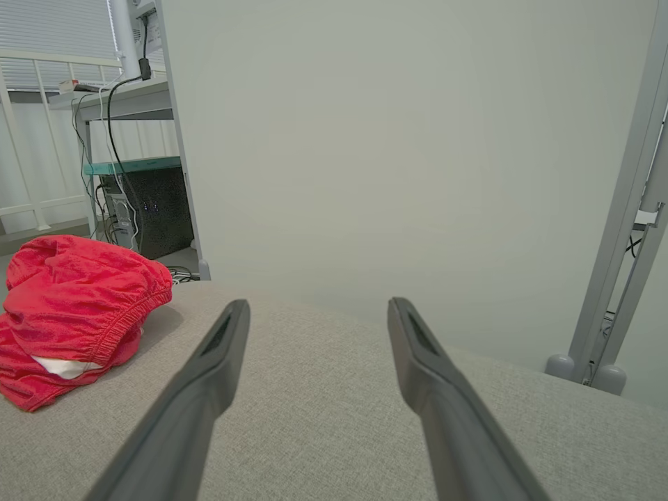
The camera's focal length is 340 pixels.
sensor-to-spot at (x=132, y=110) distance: 1.183 m
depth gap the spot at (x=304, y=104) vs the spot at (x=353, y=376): 0.412 m
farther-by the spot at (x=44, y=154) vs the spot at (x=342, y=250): 1.087 m
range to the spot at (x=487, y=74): 0.551 m
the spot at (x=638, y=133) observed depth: 0.473 m
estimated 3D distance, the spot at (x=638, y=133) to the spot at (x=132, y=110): 1.352 m
